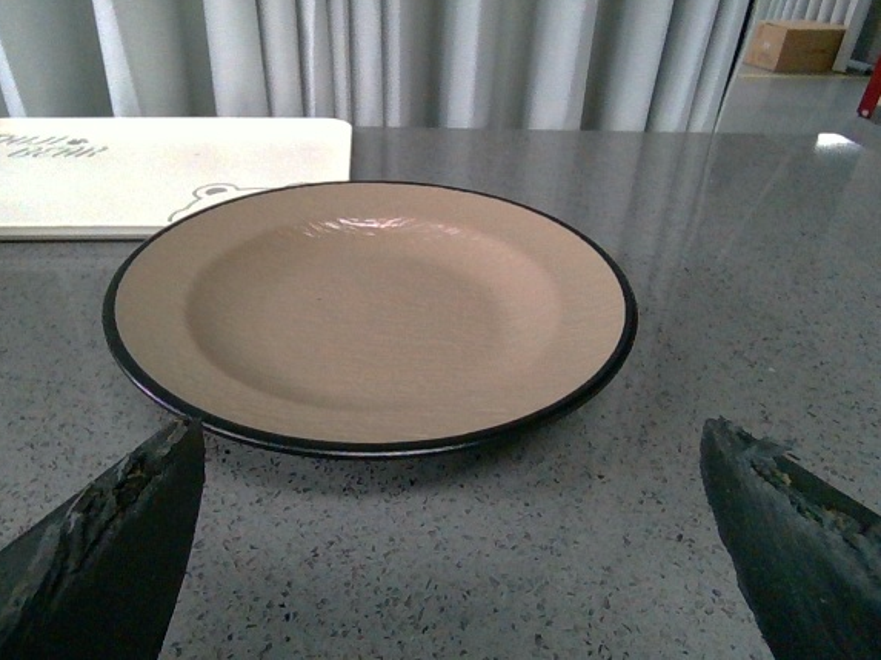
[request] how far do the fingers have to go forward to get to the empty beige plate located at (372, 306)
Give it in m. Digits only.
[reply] 0.194
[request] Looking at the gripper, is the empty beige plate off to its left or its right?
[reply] left
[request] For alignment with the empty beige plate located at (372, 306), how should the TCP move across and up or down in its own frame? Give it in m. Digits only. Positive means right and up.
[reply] (-0.017, -0.091)
